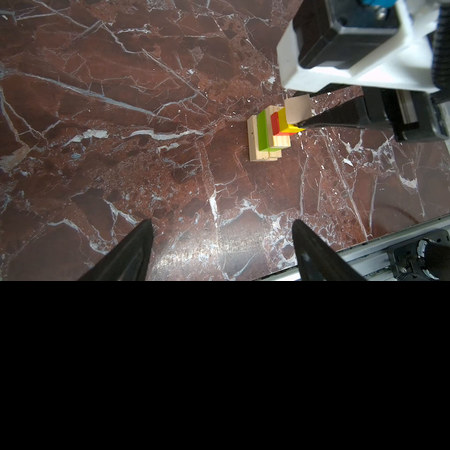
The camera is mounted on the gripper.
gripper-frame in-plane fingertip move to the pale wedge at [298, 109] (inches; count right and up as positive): +3.6, +1.3
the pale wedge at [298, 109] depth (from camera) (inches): 7.4
